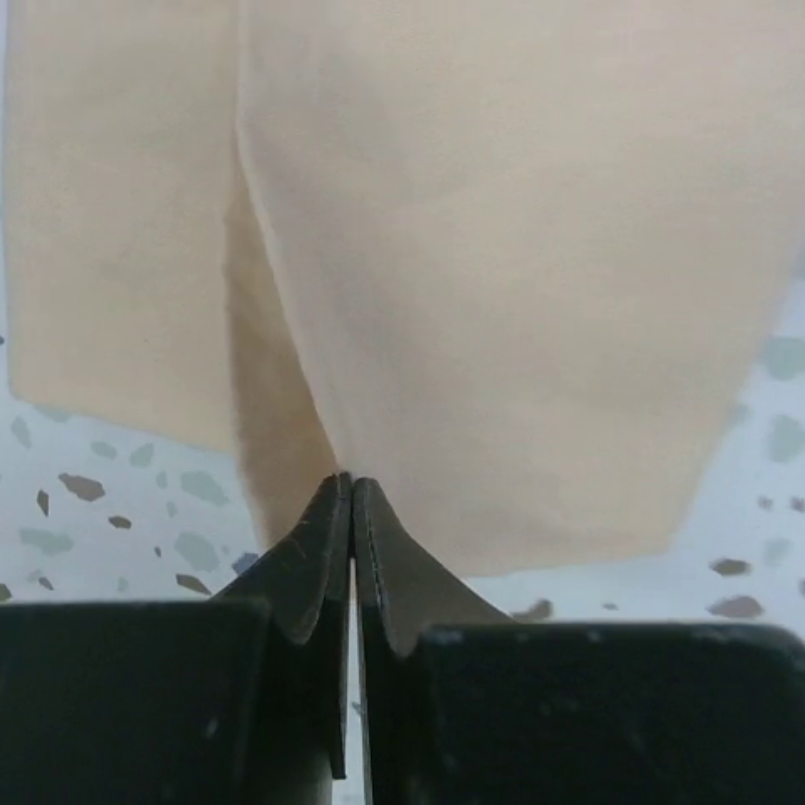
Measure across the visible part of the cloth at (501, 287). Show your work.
Actual size ≈ 26.2 cm
Opposite edges: (14, 287), (784, 287)
Size in the image = 784 − 14 = 770 px
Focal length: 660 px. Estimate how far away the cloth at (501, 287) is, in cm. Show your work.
Distance = focal length × actual size ÷ size in the image = 660 × 26.2 ÷ 770 = 22.5 cm
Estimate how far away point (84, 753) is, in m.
0.029
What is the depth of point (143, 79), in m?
0.198
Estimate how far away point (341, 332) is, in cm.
22.8
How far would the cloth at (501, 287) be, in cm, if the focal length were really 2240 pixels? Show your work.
Distance = focal length × actual size ÷ size in the image = 2240 × 26.2 ÷ 770 = 76.2 cm
